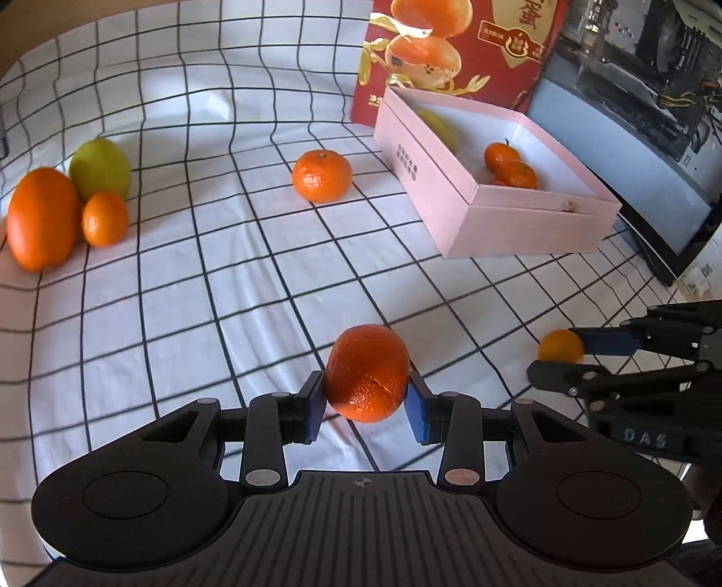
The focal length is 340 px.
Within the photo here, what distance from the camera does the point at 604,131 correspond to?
323mm

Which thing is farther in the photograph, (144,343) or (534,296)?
(534,296)

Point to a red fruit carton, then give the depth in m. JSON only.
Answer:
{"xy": [451, 50], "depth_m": 0.292}

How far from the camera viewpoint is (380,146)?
0.341m

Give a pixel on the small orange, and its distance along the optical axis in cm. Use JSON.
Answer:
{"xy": [561, 346], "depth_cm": 18.4}

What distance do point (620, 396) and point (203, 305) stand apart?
0.752ft

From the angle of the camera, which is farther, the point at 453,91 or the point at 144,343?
the point at 453,91

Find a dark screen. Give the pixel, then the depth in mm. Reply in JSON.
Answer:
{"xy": [632, 181], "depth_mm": 311}

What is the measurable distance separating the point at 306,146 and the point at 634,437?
354 mm

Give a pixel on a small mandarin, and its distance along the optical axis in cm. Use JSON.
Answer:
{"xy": [105, 218], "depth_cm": 18.0}

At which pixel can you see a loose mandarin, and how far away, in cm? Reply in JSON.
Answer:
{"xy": [321, 175], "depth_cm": 23.9}

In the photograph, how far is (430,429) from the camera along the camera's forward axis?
0.321ft

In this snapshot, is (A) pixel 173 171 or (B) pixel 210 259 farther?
(A) pixel 173 171

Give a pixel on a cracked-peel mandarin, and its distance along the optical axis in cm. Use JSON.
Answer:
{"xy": [366, 373], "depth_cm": 12.7}

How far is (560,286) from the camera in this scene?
10.10 inches

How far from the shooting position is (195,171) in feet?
0.894

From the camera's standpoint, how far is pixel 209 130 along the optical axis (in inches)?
10.68

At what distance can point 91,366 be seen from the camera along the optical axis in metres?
0.149

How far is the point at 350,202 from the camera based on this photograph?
0.897 feet

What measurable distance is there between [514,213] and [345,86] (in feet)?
0.916

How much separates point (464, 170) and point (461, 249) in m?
0.061

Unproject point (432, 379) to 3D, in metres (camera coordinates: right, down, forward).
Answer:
(0.040, 0.047, 0.186)

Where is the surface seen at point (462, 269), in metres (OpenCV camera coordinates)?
(0.075, -0.021, 0.245)
